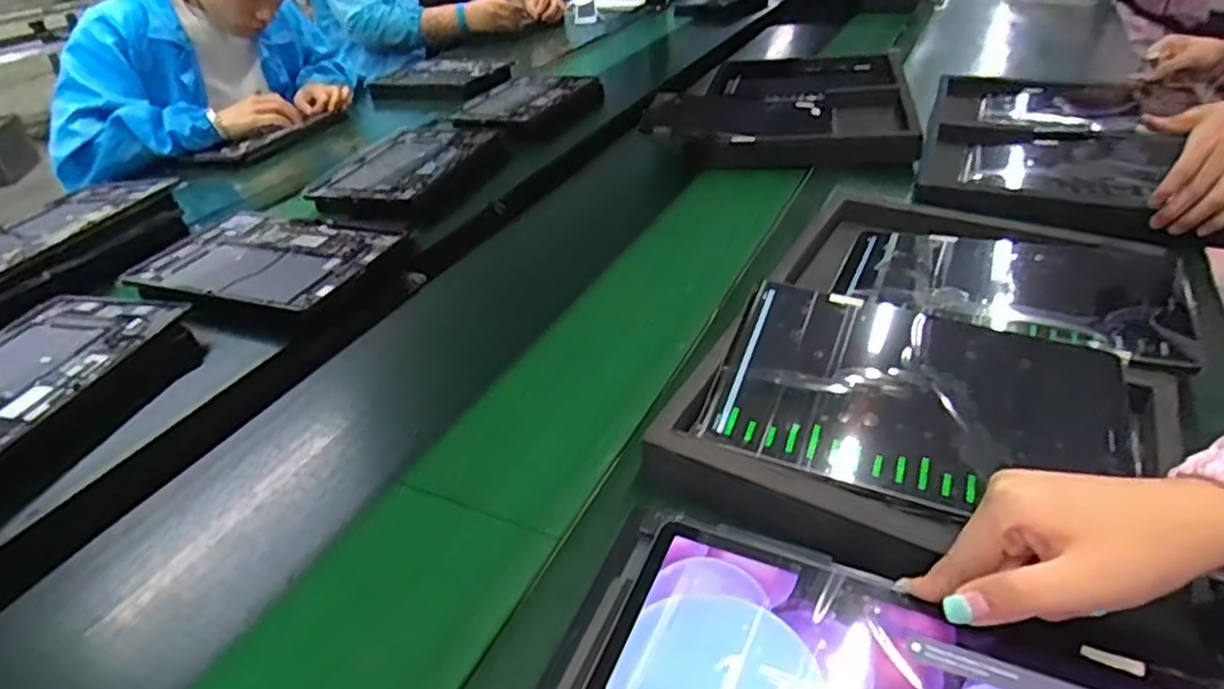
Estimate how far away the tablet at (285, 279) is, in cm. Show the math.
Edge pixels: (121, 281), (412, 243)
Physical size ≈ 31.0 cm
Size in pixels = sqrt((412 - 121)^2 + (281 - 243)^2) = 293 px
Focal length ≈ 730 px
Depth = focal length * physical size / size in pixels = 730 * 31.0 / 293 = 77.2 cm
